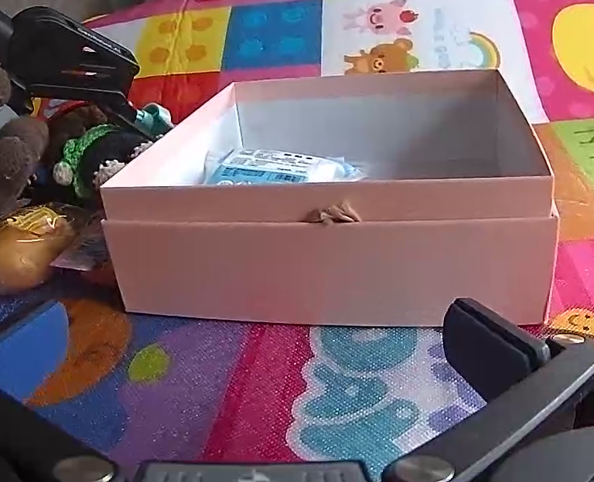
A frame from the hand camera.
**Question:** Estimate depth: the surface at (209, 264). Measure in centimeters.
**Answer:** 24.8 cm.

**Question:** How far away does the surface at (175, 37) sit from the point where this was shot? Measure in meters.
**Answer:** 0.573 m.

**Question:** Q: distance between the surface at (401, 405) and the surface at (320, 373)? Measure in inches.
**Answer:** 1.5 in.

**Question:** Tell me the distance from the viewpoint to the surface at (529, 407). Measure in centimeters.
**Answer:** 7.4 cm.

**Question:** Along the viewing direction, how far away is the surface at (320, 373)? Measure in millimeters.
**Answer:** 228 mm.

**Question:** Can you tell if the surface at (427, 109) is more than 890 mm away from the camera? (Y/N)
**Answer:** N.

